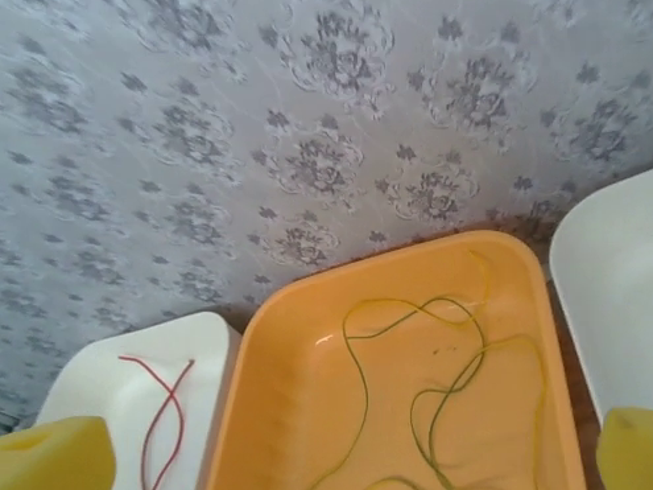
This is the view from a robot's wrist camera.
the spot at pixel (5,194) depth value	392 millimeters
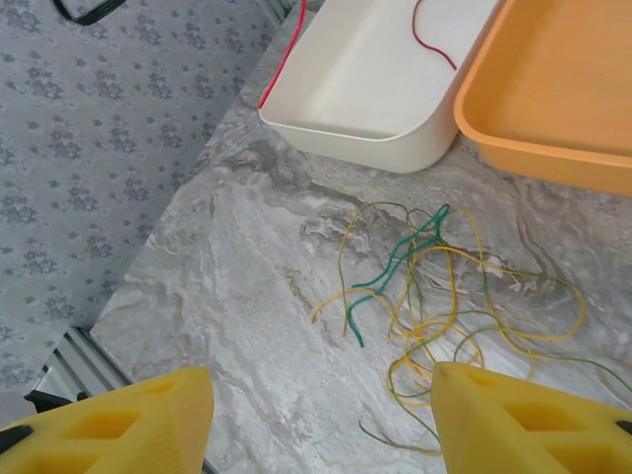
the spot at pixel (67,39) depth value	552 millimeters
